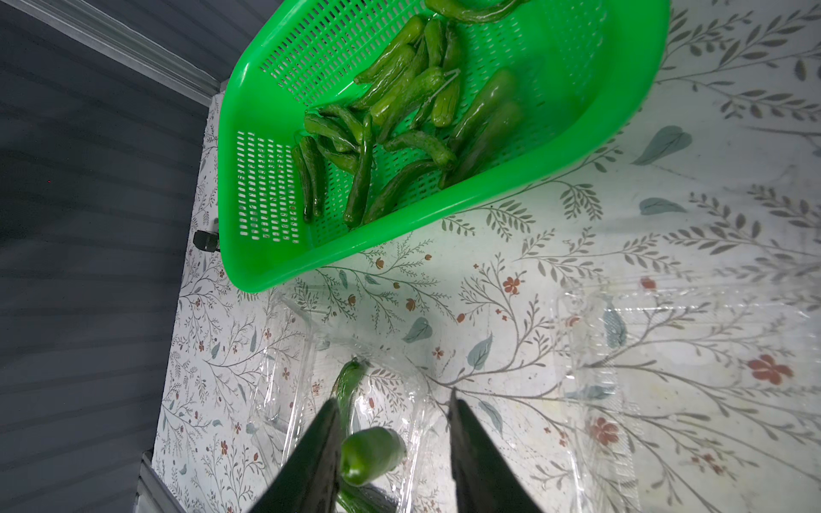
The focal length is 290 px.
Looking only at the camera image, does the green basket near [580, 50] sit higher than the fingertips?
Yep.
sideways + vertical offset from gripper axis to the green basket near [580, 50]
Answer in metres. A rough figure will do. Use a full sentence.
To center the green basket near [580, 50] on the tool axis, the gripper moves 0.12 metres to the right and 0.11 metres up.
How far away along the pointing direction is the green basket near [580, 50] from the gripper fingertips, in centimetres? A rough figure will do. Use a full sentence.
Measured along the approach axis, the fingertips are short of the green basket near [580, 50] by 17 centimetres.
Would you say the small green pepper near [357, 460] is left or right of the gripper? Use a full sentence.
From the hand's current position, the small green pepper near [357, 460] is to the left.
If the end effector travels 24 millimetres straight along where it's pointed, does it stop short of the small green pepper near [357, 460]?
Yep
